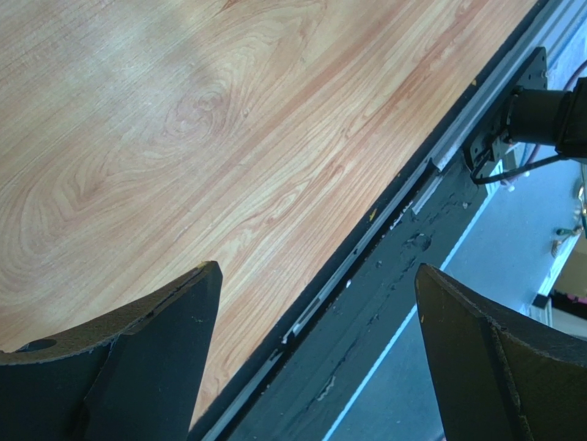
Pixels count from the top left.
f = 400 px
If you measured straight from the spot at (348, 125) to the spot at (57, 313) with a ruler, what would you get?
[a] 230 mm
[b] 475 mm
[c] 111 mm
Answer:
a
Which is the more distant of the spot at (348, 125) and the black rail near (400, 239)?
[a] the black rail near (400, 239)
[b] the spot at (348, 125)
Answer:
a
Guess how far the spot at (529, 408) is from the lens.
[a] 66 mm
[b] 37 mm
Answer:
a
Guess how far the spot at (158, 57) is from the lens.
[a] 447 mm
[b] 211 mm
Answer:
b
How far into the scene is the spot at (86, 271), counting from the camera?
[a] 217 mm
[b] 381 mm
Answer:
a
